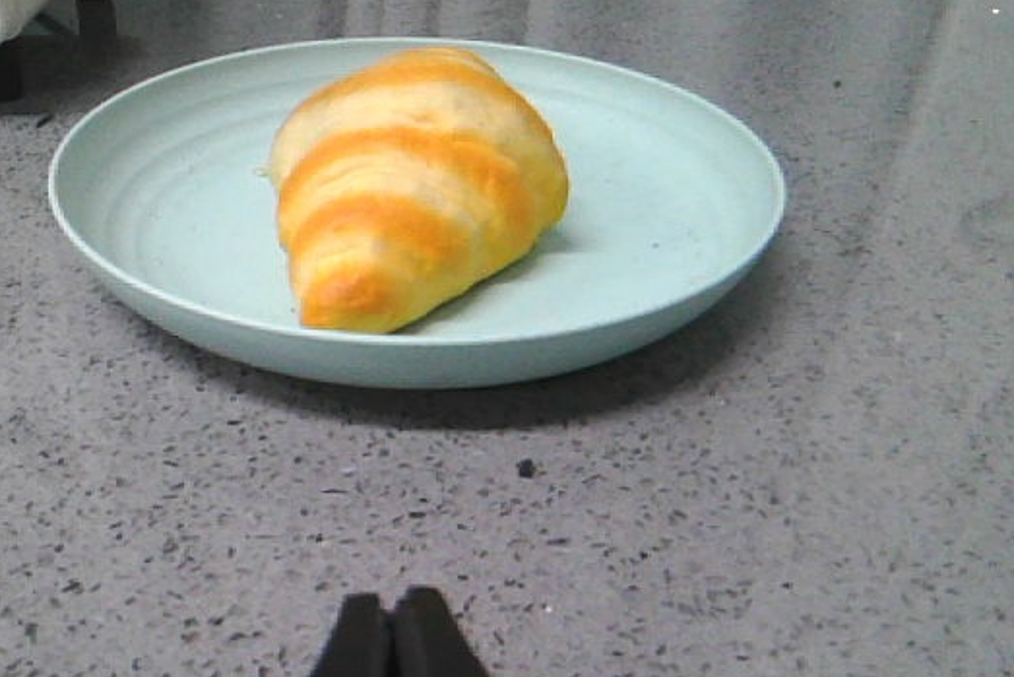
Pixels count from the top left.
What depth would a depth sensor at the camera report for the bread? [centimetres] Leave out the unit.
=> 23.3
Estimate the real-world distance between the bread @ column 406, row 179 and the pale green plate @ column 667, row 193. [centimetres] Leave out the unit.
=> 10.4
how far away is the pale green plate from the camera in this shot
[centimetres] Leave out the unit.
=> 29.7
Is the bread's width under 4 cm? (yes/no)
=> no
